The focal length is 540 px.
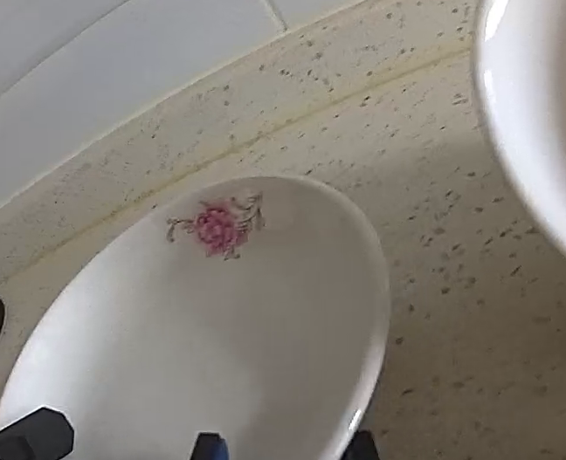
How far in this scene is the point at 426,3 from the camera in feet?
0.757

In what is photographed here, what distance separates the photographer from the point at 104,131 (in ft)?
0.889

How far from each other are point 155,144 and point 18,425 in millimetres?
165

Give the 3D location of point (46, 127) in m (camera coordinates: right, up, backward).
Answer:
(-0.126, 0.059, -0.266)

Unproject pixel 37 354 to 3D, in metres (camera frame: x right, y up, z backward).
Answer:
(-0.092, -0.044, -0.182)

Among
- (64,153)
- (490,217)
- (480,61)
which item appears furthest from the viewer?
(64,153)

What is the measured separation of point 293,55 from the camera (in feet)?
0.812

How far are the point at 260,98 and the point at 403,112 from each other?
0.225ft

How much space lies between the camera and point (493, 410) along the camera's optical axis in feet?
0.420

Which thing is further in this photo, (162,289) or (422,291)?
(162,289)

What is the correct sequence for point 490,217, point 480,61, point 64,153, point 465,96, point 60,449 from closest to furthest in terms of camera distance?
point 480,61 < point 60,449 < point 490,217 < point 465,96 < point 64,153

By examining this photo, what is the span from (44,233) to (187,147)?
0.343 feet

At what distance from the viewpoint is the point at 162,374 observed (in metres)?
0.177

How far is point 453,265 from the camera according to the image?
0.168m

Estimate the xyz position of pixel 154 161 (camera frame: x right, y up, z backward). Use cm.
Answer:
(-6.7, 3.7, -27.5)

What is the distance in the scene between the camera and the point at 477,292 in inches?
6.17

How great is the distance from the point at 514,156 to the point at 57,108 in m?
0.236

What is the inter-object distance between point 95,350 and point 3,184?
15.5cm

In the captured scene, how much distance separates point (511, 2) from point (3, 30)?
231 millimetres

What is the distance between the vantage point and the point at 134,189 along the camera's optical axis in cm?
28.4

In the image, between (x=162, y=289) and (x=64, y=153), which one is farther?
(x=64, y=153)

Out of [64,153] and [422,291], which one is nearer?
[422,291]

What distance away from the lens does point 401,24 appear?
0.775ft
